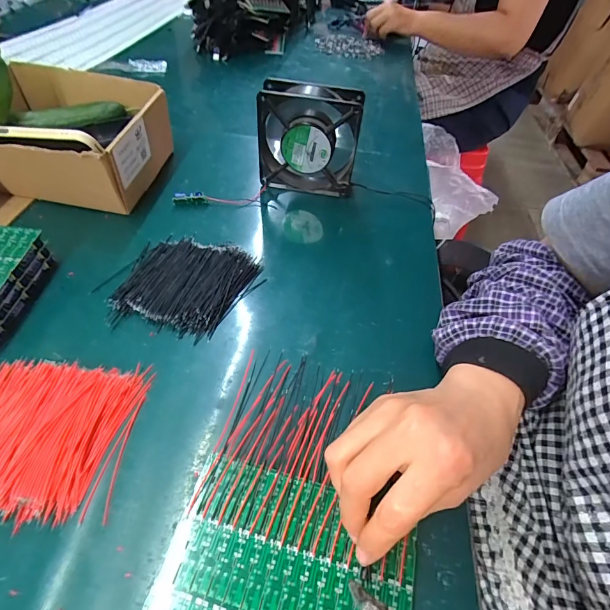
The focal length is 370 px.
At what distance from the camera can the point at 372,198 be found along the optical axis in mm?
483

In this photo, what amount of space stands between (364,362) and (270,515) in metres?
0.150

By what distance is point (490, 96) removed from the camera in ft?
3.081

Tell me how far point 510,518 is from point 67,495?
332 mm

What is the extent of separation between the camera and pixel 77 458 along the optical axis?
0.263 metres

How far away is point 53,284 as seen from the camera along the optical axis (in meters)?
0.374

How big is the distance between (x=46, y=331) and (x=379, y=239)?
0.363m

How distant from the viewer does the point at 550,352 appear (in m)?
0.268

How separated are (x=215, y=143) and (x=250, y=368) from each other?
384mm

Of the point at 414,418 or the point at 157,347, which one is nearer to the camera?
the point at 414,418

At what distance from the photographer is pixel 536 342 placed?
10.73 inches

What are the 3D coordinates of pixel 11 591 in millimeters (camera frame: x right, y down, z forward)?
(-180, 175, 220)

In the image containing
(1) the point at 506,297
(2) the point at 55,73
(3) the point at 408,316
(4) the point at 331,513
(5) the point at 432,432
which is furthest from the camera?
(2) the point at 55,73

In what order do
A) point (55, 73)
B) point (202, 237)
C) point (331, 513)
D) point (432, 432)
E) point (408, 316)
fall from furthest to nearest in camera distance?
point (55, 73), point (202, 237), point (408, 316), point (331, 513), point (432, 432)

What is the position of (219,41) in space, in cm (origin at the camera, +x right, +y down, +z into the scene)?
(-18.0, -55.2, 77.7)

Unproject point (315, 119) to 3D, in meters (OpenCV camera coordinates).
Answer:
(0.012, -0.215, 0.428)

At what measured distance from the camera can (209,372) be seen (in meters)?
0.323

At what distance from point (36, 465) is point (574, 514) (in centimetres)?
35.1

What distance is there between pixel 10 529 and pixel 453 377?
1.052ft

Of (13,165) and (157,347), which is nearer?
(157,347)

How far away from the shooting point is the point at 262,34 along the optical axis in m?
0.818

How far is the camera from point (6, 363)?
31.3 cm
